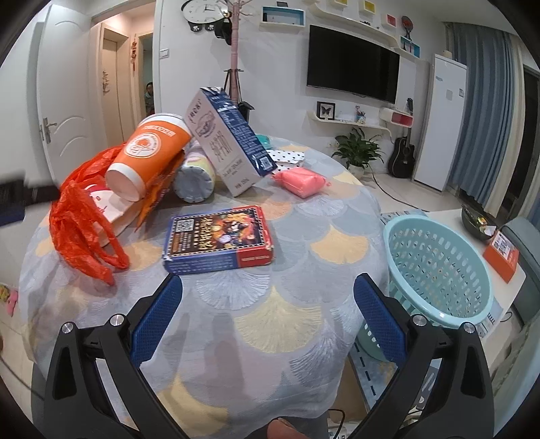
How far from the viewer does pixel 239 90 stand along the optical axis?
4.540 feet

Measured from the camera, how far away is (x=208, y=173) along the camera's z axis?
22.9 cm

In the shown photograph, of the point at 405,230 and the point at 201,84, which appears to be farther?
the point at 201,84

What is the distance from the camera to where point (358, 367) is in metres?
0.35

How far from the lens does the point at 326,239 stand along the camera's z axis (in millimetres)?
203

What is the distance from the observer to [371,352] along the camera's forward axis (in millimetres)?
360

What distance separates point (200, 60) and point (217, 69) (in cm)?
17.8

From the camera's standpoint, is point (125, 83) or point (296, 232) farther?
point (125, 83)

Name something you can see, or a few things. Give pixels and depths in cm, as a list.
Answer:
- round counter (304, 325): 13.2 cm
- flat box (218, 239): 17.3 cm
- blue basket (435, 266): 37.8 cm

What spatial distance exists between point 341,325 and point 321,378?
4.2 centimetres

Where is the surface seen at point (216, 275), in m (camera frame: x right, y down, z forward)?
(-0.045, 0.046, 0.166)

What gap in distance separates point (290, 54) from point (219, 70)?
0.64 metres

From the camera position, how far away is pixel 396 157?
2.14 metres

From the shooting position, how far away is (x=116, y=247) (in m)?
0.15

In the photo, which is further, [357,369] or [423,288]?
[423,288]

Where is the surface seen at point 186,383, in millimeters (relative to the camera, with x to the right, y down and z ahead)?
(-53, 103, 92)

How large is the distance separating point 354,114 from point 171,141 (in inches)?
84.83

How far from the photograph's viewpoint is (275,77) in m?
1.51
